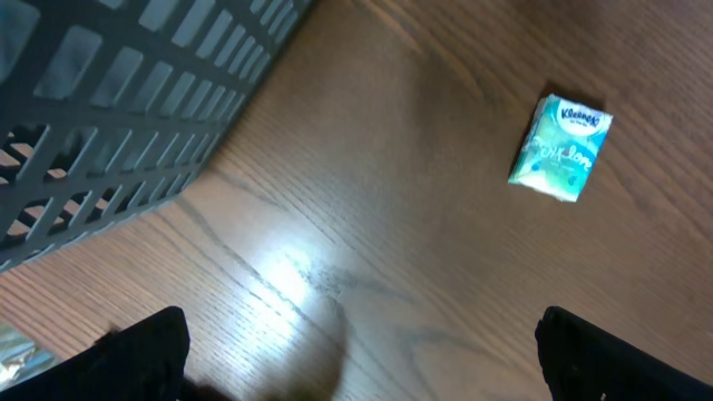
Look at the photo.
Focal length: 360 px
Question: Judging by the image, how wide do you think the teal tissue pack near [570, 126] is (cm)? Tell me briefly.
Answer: About 5.4 centimeters.

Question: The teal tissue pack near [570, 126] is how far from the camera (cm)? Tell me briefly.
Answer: Looks like 28.0 centimeters.

